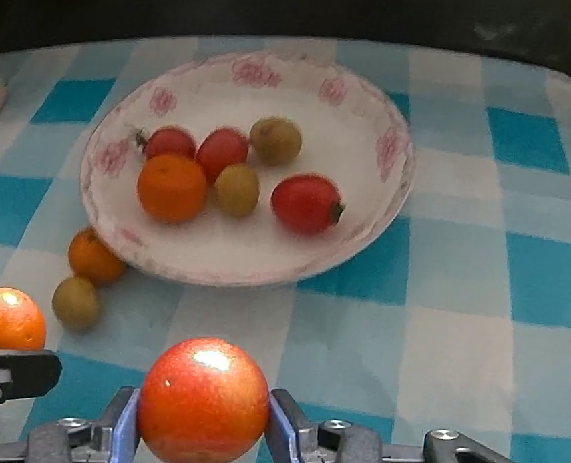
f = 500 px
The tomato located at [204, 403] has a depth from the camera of 11.8 centimetres.
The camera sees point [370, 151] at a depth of 28.3 centimetres.
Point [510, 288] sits 24.2 centimetres from the camera.
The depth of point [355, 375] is 21.8 centimetres.
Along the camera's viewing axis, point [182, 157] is 27.2 centimetres out.
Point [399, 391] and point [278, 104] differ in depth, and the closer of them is point [399, 391].
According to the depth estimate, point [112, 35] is 39.4 centimetres from the camera.
